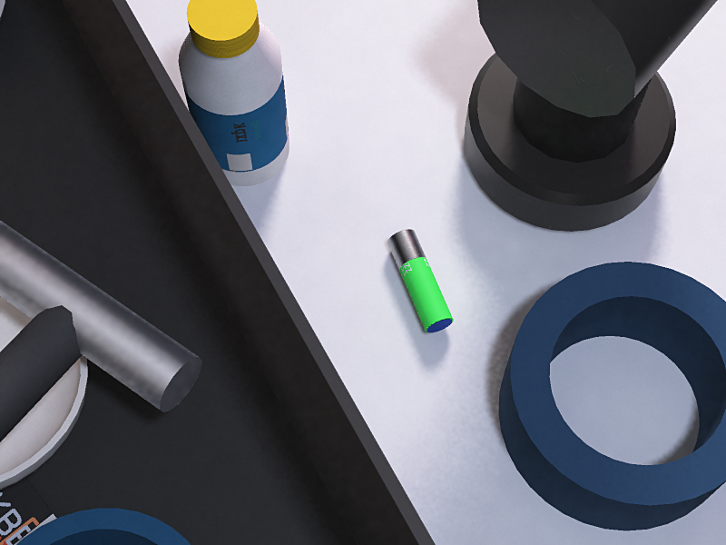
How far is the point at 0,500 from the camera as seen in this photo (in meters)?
0.531

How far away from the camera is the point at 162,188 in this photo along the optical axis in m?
0.605

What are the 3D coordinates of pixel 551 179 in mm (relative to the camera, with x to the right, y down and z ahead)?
(89, -44, 572)

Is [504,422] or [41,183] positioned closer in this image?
[504,422]

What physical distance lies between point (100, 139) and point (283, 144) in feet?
0.315

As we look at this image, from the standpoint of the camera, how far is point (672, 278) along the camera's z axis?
537 mm

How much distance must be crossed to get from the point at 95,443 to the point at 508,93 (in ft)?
0.842

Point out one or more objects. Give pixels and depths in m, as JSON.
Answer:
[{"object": "battery", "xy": [420, 281], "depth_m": 0.573}]

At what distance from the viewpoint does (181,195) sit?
0.543m

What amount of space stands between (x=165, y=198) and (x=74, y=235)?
0.048m

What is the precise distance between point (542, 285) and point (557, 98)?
4.36 inches

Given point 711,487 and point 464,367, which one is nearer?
point 711,487

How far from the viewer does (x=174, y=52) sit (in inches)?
25.28

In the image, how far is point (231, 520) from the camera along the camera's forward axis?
0.537 metres

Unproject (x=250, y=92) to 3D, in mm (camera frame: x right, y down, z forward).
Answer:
(-50, -80, 537)

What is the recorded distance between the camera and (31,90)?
2.061 ft

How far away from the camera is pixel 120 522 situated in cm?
50.4

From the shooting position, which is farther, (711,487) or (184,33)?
(184,33)
